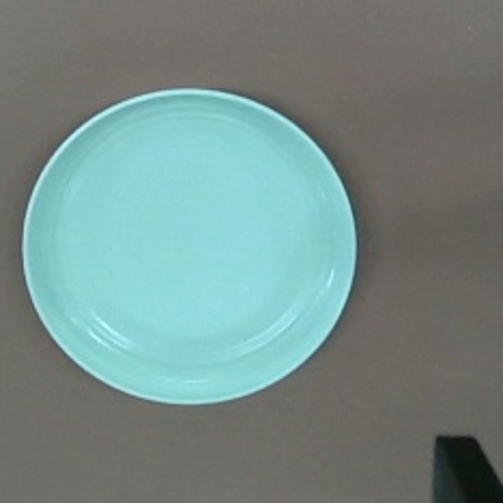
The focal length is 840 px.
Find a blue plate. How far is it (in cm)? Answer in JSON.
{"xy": [188, 233], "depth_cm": 51.6}
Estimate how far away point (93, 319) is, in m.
0.521
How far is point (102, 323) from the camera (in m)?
0.523
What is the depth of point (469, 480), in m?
0.128
